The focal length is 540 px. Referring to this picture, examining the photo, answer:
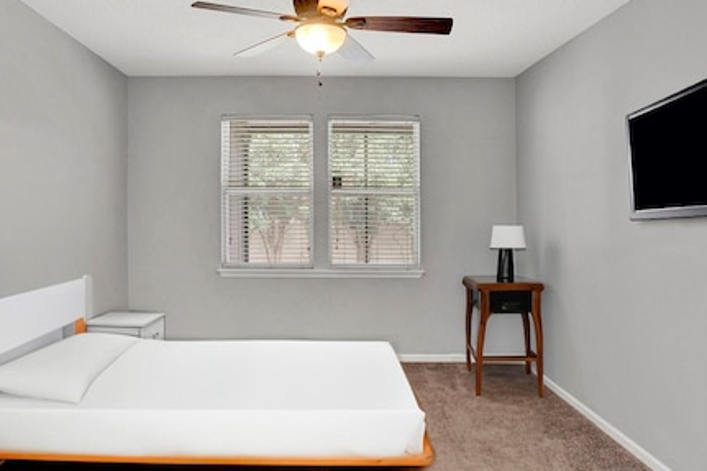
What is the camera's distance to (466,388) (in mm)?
4190

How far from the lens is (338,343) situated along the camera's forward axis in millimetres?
3774

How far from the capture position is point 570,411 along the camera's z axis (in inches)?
149

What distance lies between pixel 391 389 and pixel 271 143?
8.74 ft

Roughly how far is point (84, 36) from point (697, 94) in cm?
366

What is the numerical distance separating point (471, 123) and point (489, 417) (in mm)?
2527

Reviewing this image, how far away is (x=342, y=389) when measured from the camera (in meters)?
2.87

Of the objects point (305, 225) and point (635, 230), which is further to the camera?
point (305, 225)

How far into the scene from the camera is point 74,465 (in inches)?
109

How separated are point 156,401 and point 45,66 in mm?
2207

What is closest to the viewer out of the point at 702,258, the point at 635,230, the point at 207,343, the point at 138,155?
the point at 702,258

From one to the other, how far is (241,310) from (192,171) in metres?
1.32

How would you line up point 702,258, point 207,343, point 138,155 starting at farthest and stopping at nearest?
point 138,155
point 207,343
point 702,258

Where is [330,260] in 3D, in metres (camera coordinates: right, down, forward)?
(-0.21, 0.22, 4.80)

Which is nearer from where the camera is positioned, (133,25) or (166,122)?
(133,25)

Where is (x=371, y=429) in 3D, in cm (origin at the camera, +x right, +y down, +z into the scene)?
(8, 93, 261)

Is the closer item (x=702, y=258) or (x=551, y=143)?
(x=702, y=258)

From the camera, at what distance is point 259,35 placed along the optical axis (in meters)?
3.59

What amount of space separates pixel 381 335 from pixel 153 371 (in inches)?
88.6

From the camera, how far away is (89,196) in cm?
389

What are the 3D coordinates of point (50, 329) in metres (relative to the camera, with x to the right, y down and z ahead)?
(-1.94, 0.60, 3.34)

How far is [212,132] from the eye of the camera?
4.70 metres

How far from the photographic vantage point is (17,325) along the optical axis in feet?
9.79
